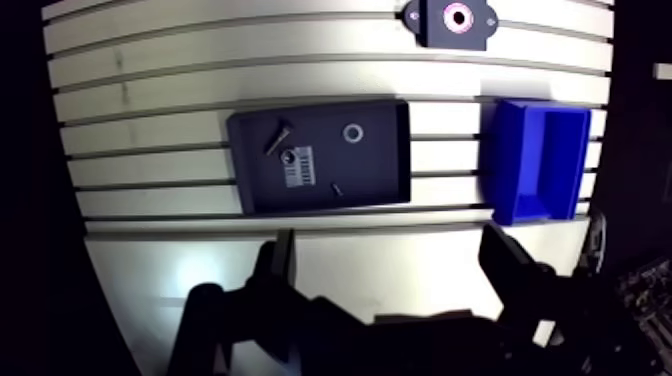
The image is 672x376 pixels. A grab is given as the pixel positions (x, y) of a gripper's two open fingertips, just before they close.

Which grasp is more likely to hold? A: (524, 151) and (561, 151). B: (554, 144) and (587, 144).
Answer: B

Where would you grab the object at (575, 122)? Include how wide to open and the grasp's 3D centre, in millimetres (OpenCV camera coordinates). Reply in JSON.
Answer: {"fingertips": [[542, 114], [544, 92]], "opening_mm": 28, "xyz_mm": [269, -107, 401]}

